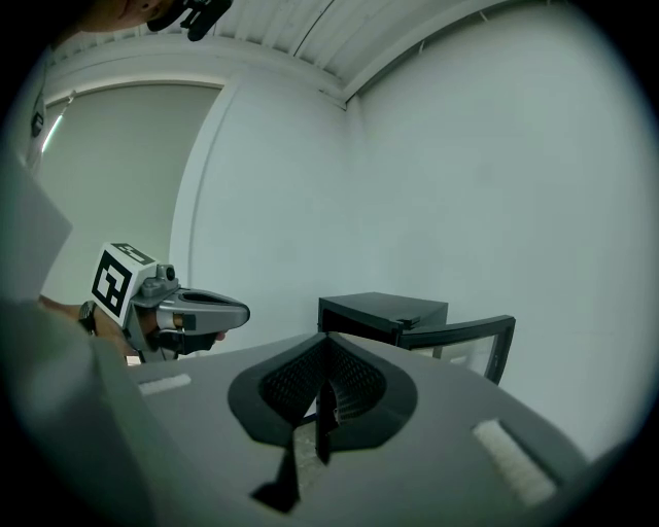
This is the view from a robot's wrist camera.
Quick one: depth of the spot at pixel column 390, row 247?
About 825 millimetres from the camera.
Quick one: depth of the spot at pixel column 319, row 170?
About 927 millimetres from the camera.
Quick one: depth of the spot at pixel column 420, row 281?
About 691 millimetres from the camera.
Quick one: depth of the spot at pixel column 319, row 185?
About 923 millimetres from the camera.
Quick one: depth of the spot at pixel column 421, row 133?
About 649 millimetres from the camera.
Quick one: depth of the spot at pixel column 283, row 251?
About 799 millimetres from the camera.
